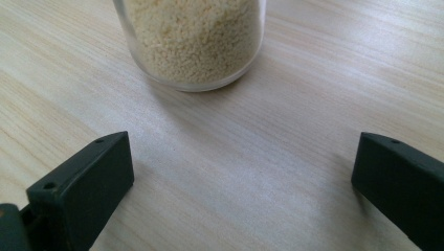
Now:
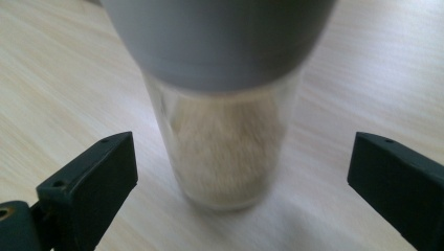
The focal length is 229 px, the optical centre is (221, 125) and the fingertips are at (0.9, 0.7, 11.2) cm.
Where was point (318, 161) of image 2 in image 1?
[308, 53]
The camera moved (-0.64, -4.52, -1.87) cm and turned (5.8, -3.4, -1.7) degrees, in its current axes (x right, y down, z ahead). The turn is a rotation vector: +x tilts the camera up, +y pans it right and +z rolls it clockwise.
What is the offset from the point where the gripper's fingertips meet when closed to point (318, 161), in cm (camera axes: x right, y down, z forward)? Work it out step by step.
In image 1: (308, 53)
Lens distortion: small
With the camera's turn undone = (308, 53) rotated by (-5.8, 3.4, 1.7) degrees = (323, 79)
Disparity in y = 79 - 161 = -82 px
Pixels from centre = 79 - 125 = -46 px
Depth = (focal length * move down - pixels from centre * move ahead) / disparity = (229 * (-4.52) - (-46) * (-1.87)) / (-82) = (-1035.08 - 86.02) / (-82) = -1121.1 / (-82) = 13.7 cm
Right of the camera = (x - centre x) * depth / focal length = (318 - 221) * 13.7 / 229 = 5.8 cm
Down from the camera = (y - centre y) * depth / focal length = (161 - 125) * 13.7 / 229 = 2.2 cm
From the fingertips = (right, down, depth) - fingertips = (5.8, 2.2, 13.7) - (0.9, 0.7, 11.2) = (4.9, 1.5, 2.5) cm
Would the fingertips close on that exact spot? no
